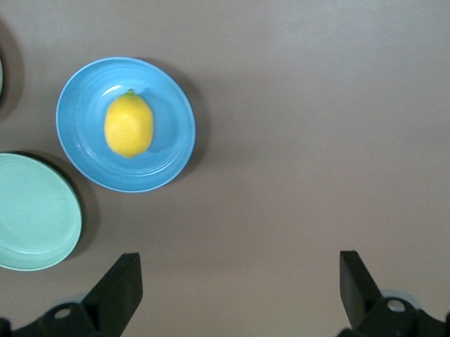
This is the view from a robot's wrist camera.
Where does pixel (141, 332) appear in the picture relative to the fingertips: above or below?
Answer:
Below.
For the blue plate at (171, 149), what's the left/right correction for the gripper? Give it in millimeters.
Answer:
122 mm to the left.
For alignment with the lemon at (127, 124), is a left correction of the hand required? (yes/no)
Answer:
Yes.
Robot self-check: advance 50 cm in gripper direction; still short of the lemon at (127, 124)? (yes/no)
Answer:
No.
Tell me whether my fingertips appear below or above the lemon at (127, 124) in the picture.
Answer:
Below.
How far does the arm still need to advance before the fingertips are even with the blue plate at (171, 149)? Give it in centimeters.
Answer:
33.8 cm.
